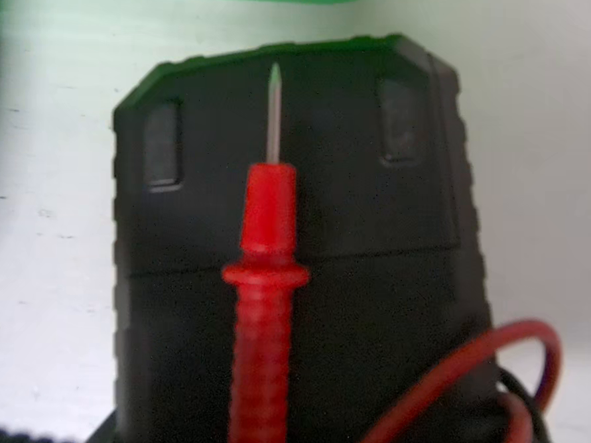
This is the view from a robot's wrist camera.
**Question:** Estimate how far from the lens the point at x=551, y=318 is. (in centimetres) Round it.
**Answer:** Along the camera's viewing axis, the point at x=551, y=318 is 15 cm out.

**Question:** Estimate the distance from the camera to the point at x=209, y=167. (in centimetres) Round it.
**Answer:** From the lens, the point at x=209, y=167 is about 8 cm away.

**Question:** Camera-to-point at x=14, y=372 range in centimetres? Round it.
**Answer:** The depth of the point at x=14, y=372 is 15 cm.

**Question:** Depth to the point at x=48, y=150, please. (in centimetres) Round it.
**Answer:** The camera is separated from the point at x=48, y=150 by 15 cm.

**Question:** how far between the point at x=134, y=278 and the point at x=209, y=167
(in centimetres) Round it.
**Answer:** Straight-line distance, the point at x=134, y=278 to the point at x=209, y=167: 2 cm.

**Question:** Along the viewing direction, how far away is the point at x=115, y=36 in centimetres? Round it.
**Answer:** The point at x=115, y=36 is at a depth of 15 cm.

